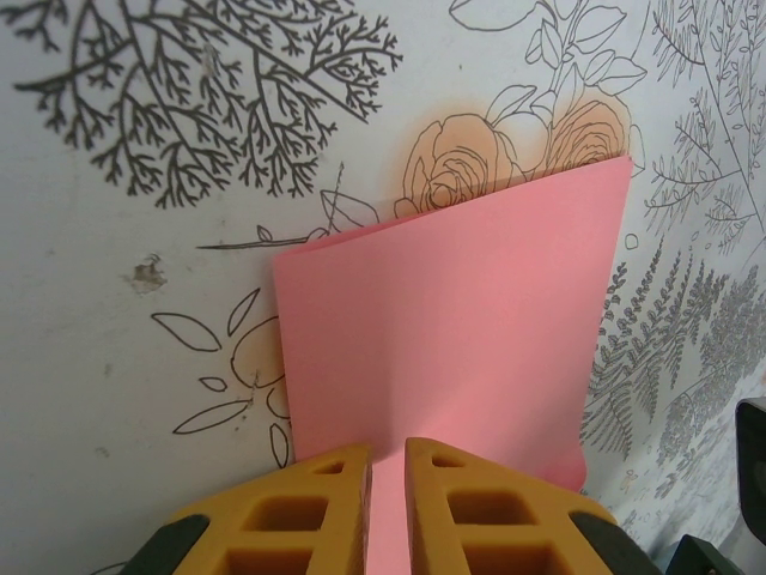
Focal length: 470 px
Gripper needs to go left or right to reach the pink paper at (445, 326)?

Should be right.

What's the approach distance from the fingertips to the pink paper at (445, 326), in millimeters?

About 11 millimeters.

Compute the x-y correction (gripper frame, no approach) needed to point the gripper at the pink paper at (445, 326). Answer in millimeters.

Move the gripper 11 millimeters to the right and 25 millimeters up.

